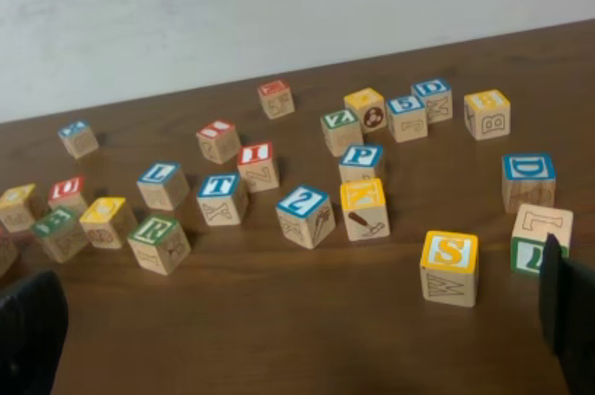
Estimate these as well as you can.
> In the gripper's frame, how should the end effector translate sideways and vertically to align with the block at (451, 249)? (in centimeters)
9.0 centimeters to the right; 10.4 centimeters down.
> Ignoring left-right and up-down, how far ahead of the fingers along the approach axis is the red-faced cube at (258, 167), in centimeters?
28.4 centimeters.
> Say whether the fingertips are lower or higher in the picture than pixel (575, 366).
Higher.
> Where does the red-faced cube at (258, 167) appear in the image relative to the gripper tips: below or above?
Above.
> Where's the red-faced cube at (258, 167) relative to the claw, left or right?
Left.
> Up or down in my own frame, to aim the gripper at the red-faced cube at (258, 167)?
Down.
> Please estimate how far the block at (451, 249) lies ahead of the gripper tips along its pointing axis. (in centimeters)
15.4 centimeters.
